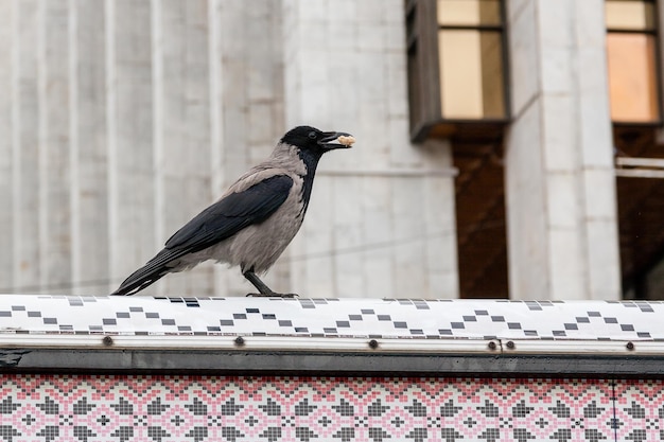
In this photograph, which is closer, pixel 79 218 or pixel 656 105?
pixel 656 105

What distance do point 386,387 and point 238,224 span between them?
250 centimetres

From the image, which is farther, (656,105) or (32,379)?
(656,105)

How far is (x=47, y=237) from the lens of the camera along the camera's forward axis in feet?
145

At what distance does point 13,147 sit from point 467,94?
81.4ft

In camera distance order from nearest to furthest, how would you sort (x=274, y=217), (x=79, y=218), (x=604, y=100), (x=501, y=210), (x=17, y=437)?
(x=17, y=437), (x=274, y=217), (x=604, y=100), (x=501, y=210), (x=79, y=218)

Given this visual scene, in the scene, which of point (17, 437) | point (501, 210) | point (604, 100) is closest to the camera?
point (17, 437)

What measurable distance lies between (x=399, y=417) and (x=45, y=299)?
39.1 inches

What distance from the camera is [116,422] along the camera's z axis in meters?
4.43

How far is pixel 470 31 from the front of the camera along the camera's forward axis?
27219 millimetres

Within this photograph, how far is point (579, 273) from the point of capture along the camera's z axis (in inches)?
992

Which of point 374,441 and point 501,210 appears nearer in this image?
point 374,441

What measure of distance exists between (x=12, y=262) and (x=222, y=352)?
45.3 meters

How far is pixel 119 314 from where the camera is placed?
4516 millimetres

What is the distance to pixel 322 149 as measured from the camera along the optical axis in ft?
26.7

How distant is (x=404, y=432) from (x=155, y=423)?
667 mm

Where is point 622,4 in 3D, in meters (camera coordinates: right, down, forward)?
(4.57, -3.41, 27.03)

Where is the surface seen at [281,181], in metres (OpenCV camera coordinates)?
(-0.22, -0.17, 7.45)

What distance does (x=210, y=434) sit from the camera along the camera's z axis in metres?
4.48

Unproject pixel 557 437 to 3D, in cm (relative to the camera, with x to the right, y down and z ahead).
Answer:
(61, 59, 465)

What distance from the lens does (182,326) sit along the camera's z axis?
14.9ft

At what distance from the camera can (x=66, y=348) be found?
4406 millimetres

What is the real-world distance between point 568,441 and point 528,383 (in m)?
0.19
